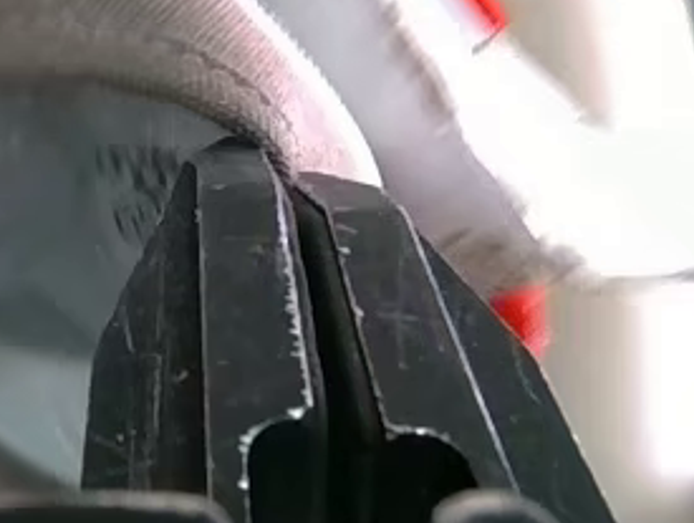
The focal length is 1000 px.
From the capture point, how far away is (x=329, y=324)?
0.245 ft

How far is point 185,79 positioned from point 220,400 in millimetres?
44

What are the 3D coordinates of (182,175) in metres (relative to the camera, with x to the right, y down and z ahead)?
(-0.015, -0.008, 0.090)

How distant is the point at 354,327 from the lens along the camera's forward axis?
0.239ft

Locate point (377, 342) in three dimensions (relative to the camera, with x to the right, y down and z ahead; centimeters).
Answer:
(0.2, 0.5, 7.1)

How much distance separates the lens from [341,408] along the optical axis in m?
0.070

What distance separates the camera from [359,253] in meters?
0.079

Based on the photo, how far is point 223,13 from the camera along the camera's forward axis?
0.333ft

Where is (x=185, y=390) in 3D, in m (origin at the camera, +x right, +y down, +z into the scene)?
(-0.011, 0.008, 0.066)

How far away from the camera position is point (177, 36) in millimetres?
99

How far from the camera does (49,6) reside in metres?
0.095

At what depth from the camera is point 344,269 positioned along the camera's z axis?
0.252 ft

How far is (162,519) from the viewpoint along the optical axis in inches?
2.45
